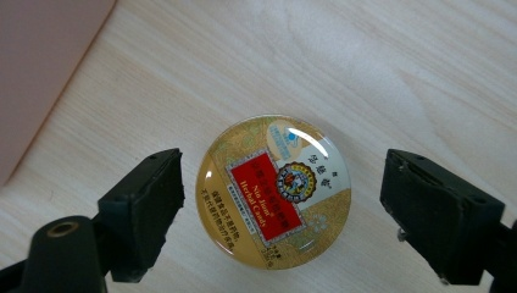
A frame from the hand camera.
### Edge to edge, how wide is the tin at x=274, y=188?
2.7 inches

### Between the box at x=42, y=67 and the tin at x=274, y=188, what's closest to the camera?
the tin

### Roughly how far is the tin at x=274, y=188 from the box at x=42, y=67 in the actual scene?
5.5 inches

